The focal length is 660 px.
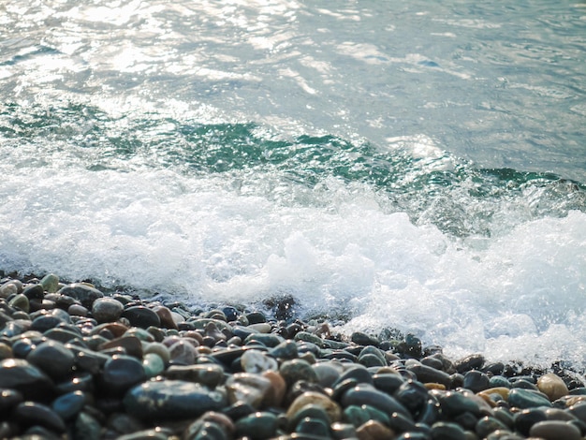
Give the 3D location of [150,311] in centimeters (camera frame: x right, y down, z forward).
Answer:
(-66, 42, 304)

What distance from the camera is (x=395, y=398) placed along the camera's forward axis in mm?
2291

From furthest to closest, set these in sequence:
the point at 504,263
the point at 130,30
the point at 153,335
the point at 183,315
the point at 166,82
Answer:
the point at 130,30 → the point at 166,82 → the point at 504,263 → the point at 183,315 → the point at 153,335

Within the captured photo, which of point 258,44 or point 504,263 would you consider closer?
point 504,263

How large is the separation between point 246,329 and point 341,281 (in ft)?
3.09

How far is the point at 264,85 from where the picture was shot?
7312mm

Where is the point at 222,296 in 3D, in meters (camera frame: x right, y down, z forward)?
(-0.41, 0.44, 3.79)

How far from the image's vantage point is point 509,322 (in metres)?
3.63

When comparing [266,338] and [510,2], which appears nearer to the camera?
[266,338]

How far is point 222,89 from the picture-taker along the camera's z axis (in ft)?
23.7

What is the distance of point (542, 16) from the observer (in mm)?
9516

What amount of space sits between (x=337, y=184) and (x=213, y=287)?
190 cm

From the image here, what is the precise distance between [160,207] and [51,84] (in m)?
3.45

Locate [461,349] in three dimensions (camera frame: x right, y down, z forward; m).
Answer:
(0.87, 0.67, 3.40)

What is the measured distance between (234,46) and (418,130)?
120 inches

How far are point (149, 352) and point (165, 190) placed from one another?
9.20ft

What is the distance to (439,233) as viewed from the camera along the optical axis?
4512 millimetres

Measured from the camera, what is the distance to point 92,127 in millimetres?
6305

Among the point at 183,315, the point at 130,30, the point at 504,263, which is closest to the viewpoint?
the point at 183,315

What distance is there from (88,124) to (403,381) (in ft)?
16.0

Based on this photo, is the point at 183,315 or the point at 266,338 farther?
the point at 183,315

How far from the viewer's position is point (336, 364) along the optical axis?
8.25ft

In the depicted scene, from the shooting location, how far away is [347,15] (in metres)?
9.38
